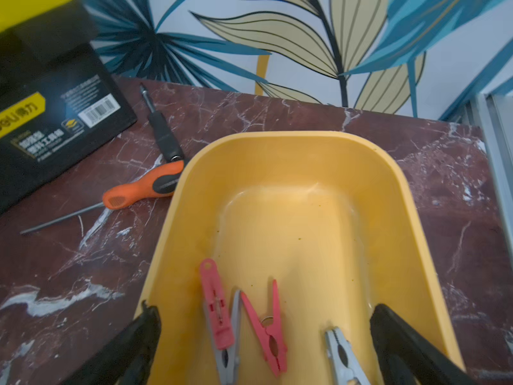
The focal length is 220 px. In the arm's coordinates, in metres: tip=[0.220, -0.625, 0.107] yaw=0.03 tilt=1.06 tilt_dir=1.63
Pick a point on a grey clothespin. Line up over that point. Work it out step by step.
Grey clothespin: at (232, 350)
Where the gripper would land: (273, 326)
Offset right in the image ≈ -0.028 m
Offset up in the image ≈ -0.013 m
Image right, in the arm's axes = (cos(yaw), sin(yaw)) = (cos(0.03), sin(0.03)) = (1.000, 0.030)
Image up, in the arm's axes = (-sin(yaw), cos(yaw)) = (-0.030, 1.000)
Move = offset right * image right + offset up * image up = -0.028 * (1.000, 0.030) + (-0.013) * (-0.030, 1.000) = (-0.028, -0.014) m
Goal = tip + move = (0.220, -0.625) + (-0.028, -0.014) = (0.192, -0.639) m
Length of the move = sqrt((-0.028)^2 + (-0.014)^2) = 0.031 m
Lined up to begin with (within 0.02 m)? 0.031 >= 0.02, so no
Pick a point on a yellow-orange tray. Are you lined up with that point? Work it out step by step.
Yellow-orange tray: at (278, 135)
Where the gripper would land: (273, 326)
Offset right in the image ≈ 0.010 m
Offset up in the image ≈ 0.125 m
Image right, in the arm's axes = (cos(yaw), sin(yaw)) = (cos(0.03), sin(0.03)) = (1.000, 0.030)
Image up, in the arm's axes = (-sin(yaw), cos(yaw)) = (-0.030, 1.000)
Move = offset right * image right + offset up * image up = 0.010 * (1.000, 0.030) + 0.125 * (-0.030, 1.000) = (0.006, 0.125) m
Goal = tip + move = (0.220, -0.625) + (0.006, 0.125) = (0.226, -0.500) m
Length of the move = sqrt(0.006^2 + 0.125^2) = 0.125 m
Lined up (within 0.02 m)? 0.125 >= 0.02, so no
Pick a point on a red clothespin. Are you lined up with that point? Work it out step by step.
Red clothespin: at (216, 305)
Where the gripper would land: (273, 326)
Offset right in the image ≈ -0.043 m
Offset up in the image ≈ 0.013 m
Image right, in the arm's axes = (cos(yaw), sin(yaw)) = (cos(0.03), sin(0.03)) = (1.000, 0.030)
Image up, in the arm's axes = (-sin(yaw), cos(yaw)) = (-0.030, 1.000)
Move = offset right * image right + offset up * image up = -0.043 * (1.000, 0.030) + 0.013 * (-0.030, 1.000) = (-0.043, 0.012) m
Goal = tip + move = (0.220, -0.625) + (-0.043, 0.012) = (0.177, -0.613) m
Length of the move = sqrt((-0.043)^2 + 0.012^2) = 0.045 m
Lined up (within 0.02 m)? 0.045 >= 0.02, so no
